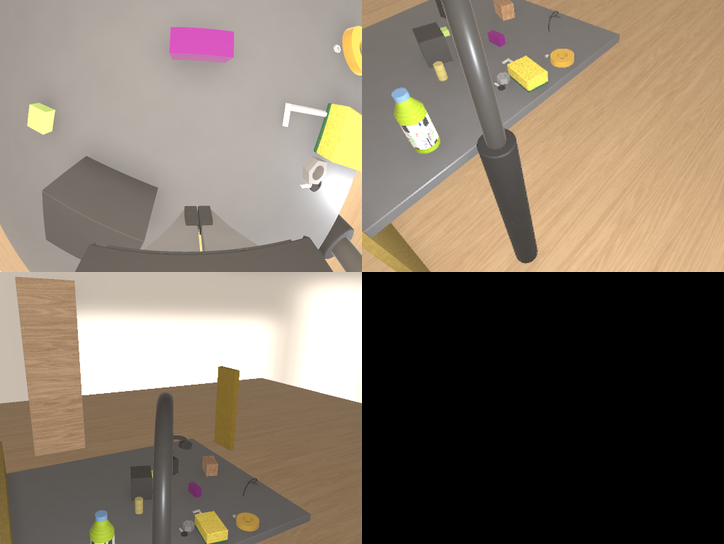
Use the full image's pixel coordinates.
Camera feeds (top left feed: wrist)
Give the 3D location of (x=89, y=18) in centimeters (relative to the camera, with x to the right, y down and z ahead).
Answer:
(-10.5, -13.4, 15.7)

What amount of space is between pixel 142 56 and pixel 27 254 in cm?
56.5

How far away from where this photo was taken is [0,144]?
7.92 inches

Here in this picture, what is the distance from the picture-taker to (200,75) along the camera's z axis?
174 mm

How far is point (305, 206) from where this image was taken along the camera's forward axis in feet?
0.702

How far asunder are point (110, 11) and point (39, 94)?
0.453 feet

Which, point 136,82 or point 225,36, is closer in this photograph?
point 225,36

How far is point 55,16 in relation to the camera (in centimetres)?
15.4

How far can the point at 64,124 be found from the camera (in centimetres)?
19.0

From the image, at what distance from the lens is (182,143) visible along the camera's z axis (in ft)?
0.631

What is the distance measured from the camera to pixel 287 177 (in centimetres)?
20.1

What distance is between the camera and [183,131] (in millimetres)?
189

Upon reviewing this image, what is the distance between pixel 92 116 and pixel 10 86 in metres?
0.165

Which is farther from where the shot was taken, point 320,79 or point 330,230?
point 330,230

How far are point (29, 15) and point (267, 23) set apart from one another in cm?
31.7

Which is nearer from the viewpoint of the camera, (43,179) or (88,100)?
(88,100)

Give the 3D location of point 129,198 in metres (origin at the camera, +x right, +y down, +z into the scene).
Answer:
(-0.051, 0.062, 0.165)
